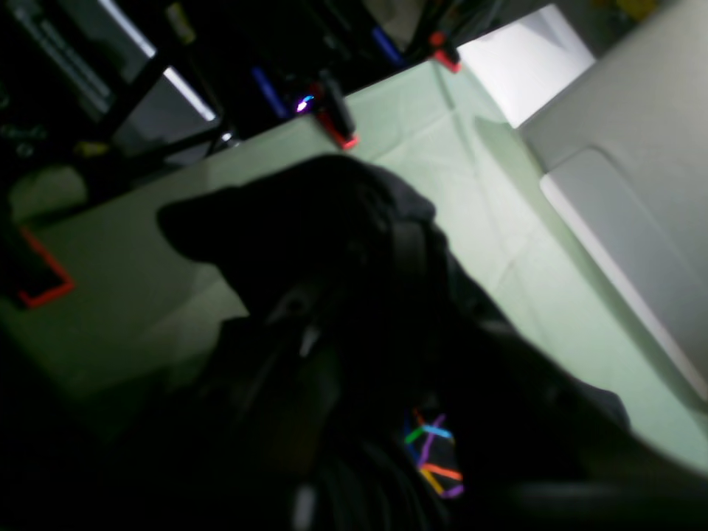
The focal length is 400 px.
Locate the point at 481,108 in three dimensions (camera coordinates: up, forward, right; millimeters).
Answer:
(291, 728, 238)

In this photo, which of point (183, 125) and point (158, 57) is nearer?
point (158, 57)

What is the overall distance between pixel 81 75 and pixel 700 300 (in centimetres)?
123.6

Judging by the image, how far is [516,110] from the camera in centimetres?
79.7

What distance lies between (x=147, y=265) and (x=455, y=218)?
0.39 m

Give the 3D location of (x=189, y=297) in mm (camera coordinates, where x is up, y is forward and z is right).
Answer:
(-27, 344, -135)

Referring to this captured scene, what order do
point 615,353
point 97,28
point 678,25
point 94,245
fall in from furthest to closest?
1. point 97,28
2. point 615,353
3. point 678,25
4. point 94,245

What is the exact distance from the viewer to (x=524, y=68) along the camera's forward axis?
0.91 meters

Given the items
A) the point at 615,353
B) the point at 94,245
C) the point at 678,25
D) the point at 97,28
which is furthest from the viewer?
the point at 97,28

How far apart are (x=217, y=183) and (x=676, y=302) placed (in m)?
0.82

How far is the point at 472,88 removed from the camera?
2.441ft

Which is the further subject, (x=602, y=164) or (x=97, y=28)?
(x=97, y=28)

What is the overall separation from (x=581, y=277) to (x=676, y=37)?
0.38m

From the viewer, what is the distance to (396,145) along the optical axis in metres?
0.56

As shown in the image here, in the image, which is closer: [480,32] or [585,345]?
[585,345]

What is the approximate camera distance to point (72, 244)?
12.63 inches

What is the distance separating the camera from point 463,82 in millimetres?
735

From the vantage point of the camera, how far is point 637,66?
22.72 inches

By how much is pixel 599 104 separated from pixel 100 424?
77.7cm

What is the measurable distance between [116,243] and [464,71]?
681 mm

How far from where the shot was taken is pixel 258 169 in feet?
1.41

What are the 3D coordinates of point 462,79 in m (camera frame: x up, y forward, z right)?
(0.349, 0.738, 0.204)

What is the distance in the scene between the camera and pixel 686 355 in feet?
2.45
